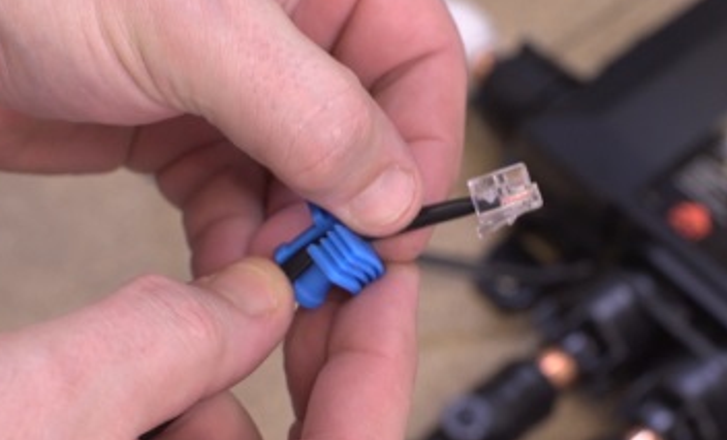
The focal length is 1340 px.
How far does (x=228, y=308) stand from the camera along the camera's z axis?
0.42 m

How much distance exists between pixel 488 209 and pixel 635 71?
0.27m

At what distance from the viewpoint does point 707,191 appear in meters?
0.66

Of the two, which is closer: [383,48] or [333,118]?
[333,118]

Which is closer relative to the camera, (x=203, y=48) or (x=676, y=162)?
(x=203, y=48)

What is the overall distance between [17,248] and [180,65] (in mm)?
306

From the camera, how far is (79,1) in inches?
18.0

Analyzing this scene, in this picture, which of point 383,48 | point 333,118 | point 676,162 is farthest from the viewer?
point 676,162

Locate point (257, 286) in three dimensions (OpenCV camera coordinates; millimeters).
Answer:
(-34, 21, 438)

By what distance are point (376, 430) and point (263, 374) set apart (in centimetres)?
6

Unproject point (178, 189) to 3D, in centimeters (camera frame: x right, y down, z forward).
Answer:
(-8, -1, 57)

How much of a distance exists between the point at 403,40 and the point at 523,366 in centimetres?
19

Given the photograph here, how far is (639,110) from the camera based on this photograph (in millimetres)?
677

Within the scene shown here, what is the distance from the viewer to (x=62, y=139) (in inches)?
22.7

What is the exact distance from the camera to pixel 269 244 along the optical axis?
0.52 metres

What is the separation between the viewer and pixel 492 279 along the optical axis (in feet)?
2.31

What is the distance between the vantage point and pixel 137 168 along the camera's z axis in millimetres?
590

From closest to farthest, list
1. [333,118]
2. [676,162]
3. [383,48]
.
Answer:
[333,118], [383,48], [676,162]

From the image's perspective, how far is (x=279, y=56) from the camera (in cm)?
43

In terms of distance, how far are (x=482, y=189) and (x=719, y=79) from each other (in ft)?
0.92

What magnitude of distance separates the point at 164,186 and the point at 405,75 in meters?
0.13

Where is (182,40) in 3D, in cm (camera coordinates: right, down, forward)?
(-6, -6, 44)

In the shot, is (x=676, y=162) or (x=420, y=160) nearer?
(x=420, y=160)
